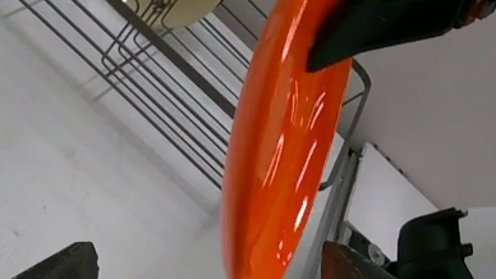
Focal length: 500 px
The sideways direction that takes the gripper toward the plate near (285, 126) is right.
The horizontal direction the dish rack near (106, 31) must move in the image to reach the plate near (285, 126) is right.
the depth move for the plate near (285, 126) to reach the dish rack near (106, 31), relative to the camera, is farther
